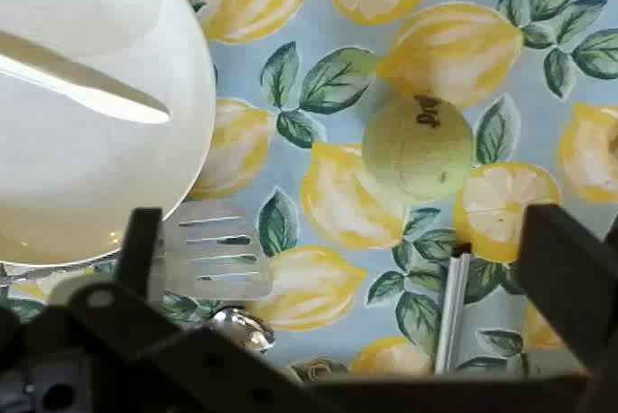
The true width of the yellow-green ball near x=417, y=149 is 2.7 in.
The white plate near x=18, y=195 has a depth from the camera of 17.5 in.
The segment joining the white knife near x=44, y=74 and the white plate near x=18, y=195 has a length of 3.5 in.
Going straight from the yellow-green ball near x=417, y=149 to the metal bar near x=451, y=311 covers 5.6 in.
